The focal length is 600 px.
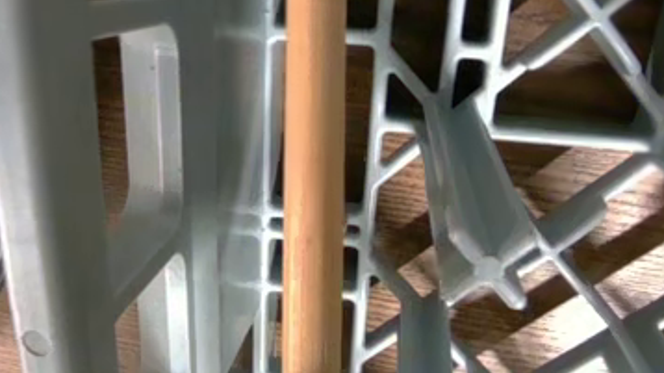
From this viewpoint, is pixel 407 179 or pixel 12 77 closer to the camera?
pixel 12 77

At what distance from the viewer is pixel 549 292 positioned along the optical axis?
0.176 meters

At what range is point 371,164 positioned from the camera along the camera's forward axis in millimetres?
159

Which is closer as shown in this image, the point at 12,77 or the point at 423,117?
the point at 12,77

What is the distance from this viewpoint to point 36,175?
0.063 meters

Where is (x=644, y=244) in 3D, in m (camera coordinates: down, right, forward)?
(0.016, 0.085, 0.169)

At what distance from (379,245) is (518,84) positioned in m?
0.057

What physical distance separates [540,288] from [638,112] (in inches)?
2.19

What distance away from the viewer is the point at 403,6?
149 mm

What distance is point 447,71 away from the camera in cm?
15.0

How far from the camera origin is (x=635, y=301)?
0.174 metres

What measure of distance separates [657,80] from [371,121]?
0.226ft

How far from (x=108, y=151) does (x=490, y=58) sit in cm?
10.9

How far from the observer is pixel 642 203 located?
165 mm

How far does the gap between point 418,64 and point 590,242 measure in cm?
7.0

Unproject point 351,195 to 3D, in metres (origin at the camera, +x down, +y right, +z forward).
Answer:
(0.003, 0.005, 0.165)

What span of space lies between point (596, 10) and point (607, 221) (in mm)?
58

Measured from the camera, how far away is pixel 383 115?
15.6 cm

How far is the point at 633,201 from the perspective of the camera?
16.5 centimetres

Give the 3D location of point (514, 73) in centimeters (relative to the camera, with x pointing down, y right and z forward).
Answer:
(-2.8, 4.4, 15.0)
